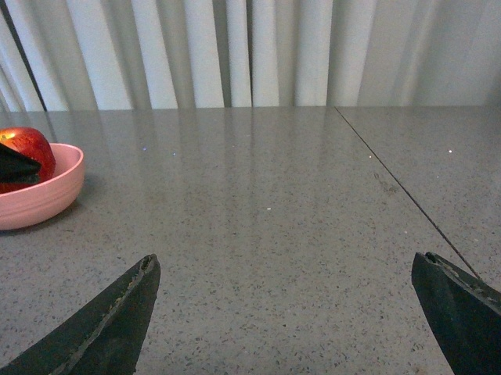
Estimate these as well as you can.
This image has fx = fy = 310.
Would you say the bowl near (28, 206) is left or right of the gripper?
left
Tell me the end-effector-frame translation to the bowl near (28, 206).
21.8 cm to the left, 8.9 cm down, 16.8 cm forward
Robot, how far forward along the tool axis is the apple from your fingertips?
23.8 cm
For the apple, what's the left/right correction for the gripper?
25.0 cm to the left
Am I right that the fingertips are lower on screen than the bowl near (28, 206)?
yes
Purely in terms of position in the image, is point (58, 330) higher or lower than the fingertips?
lower
